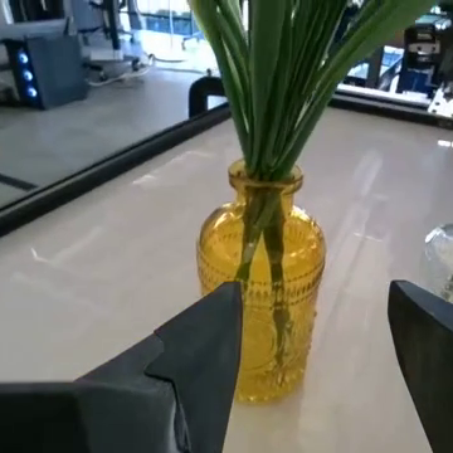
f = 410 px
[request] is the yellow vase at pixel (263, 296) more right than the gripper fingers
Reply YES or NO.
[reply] NO
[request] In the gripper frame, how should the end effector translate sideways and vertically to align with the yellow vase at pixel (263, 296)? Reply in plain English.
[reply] Move 1.7 cm to the left and 3.7 cm down.
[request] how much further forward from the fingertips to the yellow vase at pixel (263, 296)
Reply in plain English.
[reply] About 6.9 cm, forward only.
